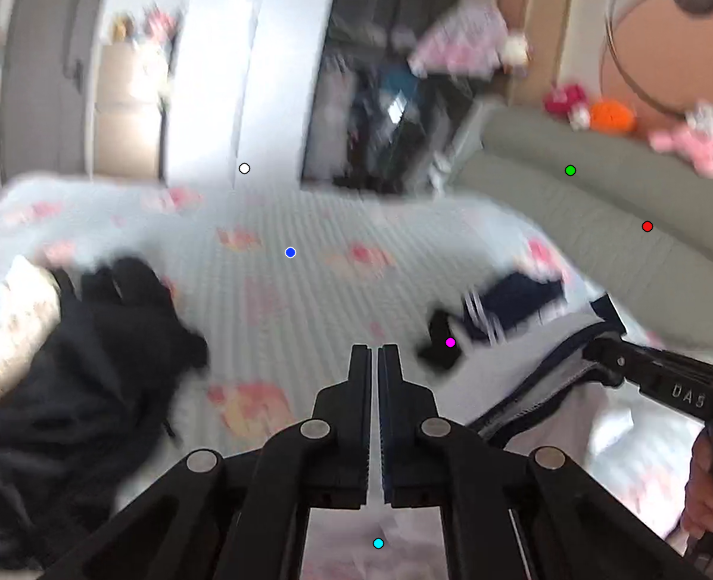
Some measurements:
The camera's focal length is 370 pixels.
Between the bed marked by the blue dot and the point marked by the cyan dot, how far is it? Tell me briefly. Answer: Roughly 771 millimetres in a straight line.
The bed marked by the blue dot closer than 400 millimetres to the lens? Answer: no
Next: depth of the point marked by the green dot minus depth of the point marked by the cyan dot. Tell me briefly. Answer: About 685 millimetres.
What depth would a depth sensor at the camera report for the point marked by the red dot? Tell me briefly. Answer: It's 780 millimetres away.
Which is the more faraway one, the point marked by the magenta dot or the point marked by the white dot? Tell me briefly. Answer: It would be the point marked by the white dot.
